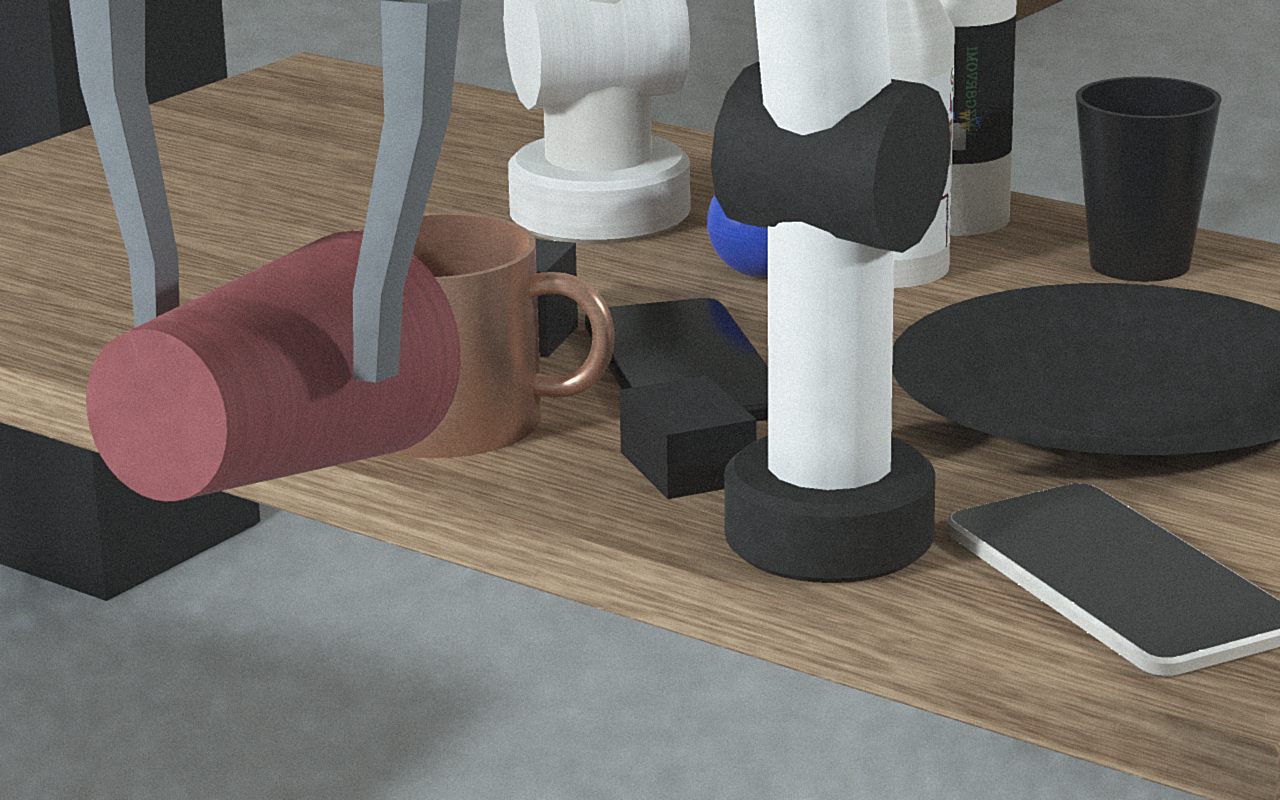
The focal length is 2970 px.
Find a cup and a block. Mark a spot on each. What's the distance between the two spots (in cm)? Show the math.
Cup: pixel (1144, 172), depth: about 148.4 cm
Block: pixel (683, 434), depth: about 126.7 cm
Difference in the image plane: about 26.7 cm
Depth difference = 148.4 - 126.7 = 21.7 cm
Distance = sqrt(difference in the image plane^2 + depth difference^2) = sqrt(26.7^2 + 21.7^2) = 34.4 cm
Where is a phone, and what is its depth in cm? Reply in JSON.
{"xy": [1122, 578], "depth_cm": 117.8}
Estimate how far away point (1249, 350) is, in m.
1.401
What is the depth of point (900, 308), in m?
1.485
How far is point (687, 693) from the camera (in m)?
2.685
